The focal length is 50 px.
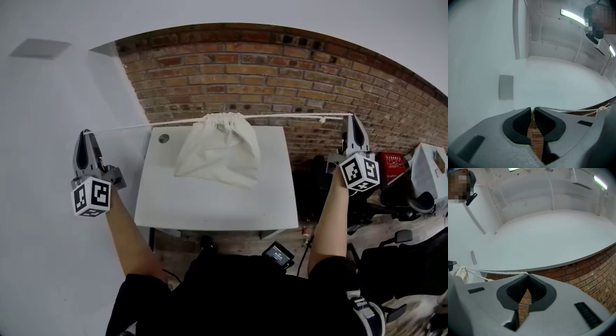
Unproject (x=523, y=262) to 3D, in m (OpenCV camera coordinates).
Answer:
(-0.072, 0.100, 0.435)

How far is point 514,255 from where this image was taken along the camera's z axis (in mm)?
512

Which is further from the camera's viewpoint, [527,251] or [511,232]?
[511,232]

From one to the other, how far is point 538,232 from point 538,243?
0.704 feet

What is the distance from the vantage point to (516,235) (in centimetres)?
73.0

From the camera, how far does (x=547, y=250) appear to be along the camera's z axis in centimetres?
45.5

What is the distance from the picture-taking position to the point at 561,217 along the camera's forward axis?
0.80 metres

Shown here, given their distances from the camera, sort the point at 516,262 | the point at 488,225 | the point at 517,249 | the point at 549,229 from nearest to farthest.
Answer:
the point at 516,262 → the point at 517,249 → the point at 549,229 → the point at 488,225

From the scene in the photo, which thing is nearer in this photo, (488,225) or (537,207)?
(488,225)

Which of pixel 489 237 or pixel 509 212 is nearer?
pixel 489 237

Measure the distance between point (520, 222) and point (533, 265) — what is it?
40.92 inches

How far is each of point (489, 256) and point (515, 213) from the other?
1482 millimetres

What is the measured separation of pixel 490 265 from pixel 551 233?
2.853 ft

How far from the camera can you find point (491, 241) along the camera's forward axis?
0.88 metres

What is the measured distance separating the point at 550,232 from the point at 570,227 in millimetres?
337

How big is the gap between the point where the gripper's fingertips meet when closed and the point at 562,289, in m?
0.08

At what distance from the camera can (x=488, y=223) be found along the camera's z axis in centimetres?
82.7

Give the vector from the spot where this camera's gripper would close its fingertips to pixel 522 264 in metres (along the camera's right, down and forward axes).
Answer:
(-0.070, 0.066, 0.321)

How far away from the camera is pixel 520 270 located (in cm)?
42.0

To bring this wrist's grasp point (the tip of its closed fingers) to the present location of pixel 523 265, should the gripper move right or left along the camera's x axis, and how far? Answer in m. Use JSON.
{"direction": "left", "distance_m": 0.064}

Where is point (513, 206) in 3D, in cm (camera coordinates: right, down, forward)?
(-54.6, -141.8, 110.2)

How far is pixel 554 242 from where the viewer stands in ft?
1.61

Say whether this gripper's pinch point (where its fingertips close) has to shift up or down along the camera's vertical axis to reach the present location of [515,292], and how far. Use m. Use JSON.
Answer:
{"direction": "down", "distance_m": 0.020}

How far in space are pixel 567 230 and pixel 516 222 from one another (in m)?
1.09

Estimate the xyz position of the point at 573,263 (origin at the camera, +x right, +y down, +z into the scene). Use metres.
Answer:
(0.445, 0.129, 0.445)

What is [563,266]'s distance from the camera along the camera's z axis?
1.518ft

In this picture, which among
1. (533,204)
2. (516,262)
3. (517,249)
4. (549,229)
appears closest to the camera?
(516,262)
